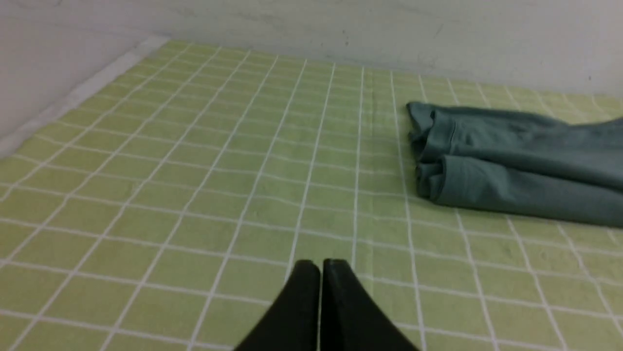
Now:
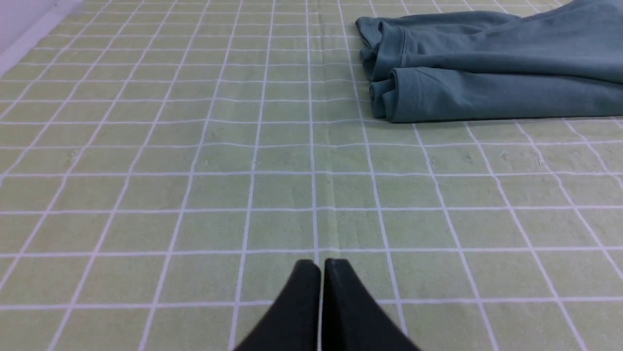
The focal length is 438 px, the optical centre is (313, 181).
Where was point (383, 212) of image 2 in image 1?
[420, 290]
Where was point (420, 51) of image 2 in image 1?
[468, 142]
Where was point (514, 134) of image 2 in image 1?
[555, 235]
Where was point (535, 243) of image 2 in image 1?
[570, 346]
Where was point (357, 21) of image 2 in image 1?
[408, 104]
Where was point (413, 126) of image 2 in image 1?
[456, 211]
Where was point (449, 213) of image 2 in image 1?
[486, 302]
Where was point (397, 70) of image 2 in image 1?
[446, 157]
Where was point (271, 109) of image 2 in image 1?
[320, 172]
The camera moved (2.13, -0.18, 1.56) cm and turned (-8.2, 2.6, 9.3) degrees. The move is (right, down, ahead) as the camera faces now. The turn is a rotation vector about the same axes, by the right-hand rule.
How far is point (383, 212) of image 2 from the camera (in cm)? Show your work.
Same point in image 1: (420, 290)
Lens distortion: small
Corrected for the turn = (420, 290) rotated by (8.2, -2.6, -9.3) degrees = (408, 208)
Shift in x = 408 - 383 = 25 px
Pixels from centre = 408 - 313 = 95 px
Depth = (focal length * move right - pixels from centre * move ahead) / shift = (438 * 2.13 - 95 * 1.56) / 25 = (932.94 - 148.2) / 25 = 784.74 / 25 = 31.4 cm
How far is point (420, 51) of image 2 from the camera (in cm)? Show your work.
Same point in image 1: (468, 142)
Lens distortion: small
Corrected for the turn = (468, 142) rotated by (8.2, -2.6, -9.3) degrees = (436, 55)
Shift in x = 436 - 420 = 16 px
Pixels from centre = 436 - 313 = 123 px
Depth = (focal length * move right - pixels from centre * move ahead) / shift = (438 * 2.13 - 123 * 1.56) / 16 = (932.94 - 191.88) / 16 = 741.06 / 16 = 46.3 cm
